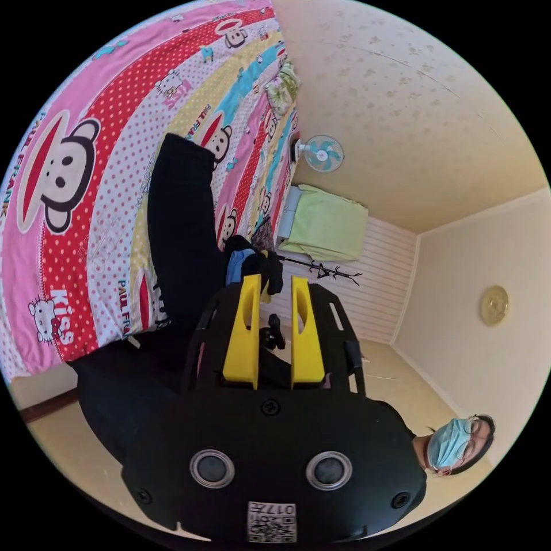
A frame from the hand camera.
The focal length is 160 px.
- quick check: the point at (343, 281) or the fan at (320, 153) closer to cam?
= fan at (320, 153)
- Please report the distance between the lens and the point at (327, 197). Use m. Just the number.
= 2.04
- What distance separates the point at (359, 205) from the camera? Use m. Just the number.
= 2.04
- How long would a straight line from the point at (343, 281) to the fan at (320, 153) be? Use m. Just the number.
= 1.89
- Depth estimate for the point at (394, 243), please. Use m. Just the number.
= 2.27
